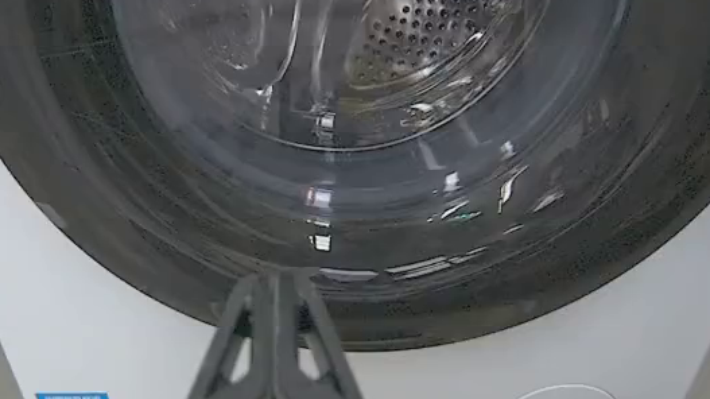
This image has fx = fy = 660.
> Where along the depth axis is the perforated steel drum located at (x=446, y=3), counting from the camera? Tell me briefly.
44.7 cm or so.
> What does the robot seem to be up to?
Probably reaching to open the machine's door
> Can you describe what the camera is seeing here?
The view is a close-up of a white front-loading washer or dryer with a big, dark, glossy round door. Through the clear middle you can see a metal drum with small holes, and bright reflections streak across the door. A dark gripper reaches in from the bottom, and part of a blue label shows in the lower left corner.
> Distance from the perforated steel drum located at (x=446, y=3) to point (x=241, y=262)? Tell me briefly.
21.9 cm or so.
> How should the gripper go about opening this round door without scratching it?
Grip it gently at the rim or handle and pull slowly, keeping the hard fingertips from scraping across the glossy surface.
